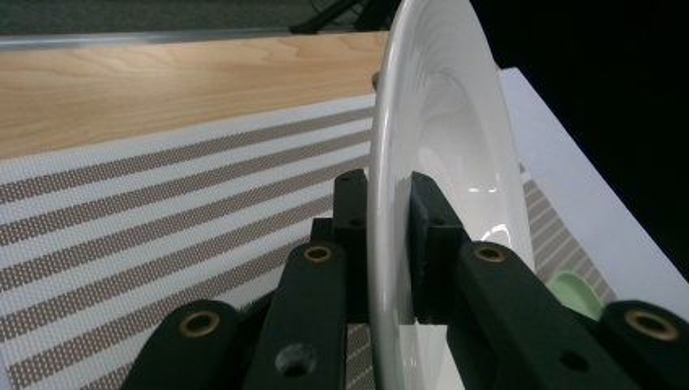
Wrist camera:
What distance is there between point x=138, y=95 and point x=299, y=88, in m? Answer in JSON. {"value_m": 0.137}
Depth reading at point x=299, y=88, in m? Answer in JSON. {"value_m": 0.337}
How far is point x=563, y=265 from where the picture was taken, in m? Answer in JSON. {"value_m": 0.358}
Estimate how far point x=147, y=244 lies from point x=563, y=265 in the physical scene. Give it in m. Answer in JSON. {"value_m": 0.374}
Give me the depth of point x=138, y=95. Give it in m. Answer in JSON. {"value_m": 0.262}
Which is closer to the camera if you compare point x=147, y=244 and point x=312, y=137? Answer in JSON. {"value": "point x=147, y=244"}
Camera-to-point x=259, y=288 range, in m? Answer in JSON. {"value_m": 0.215}
i need the depth for point x=587, y=163
Give it in m. Answer in JSON. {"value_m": 0.481}
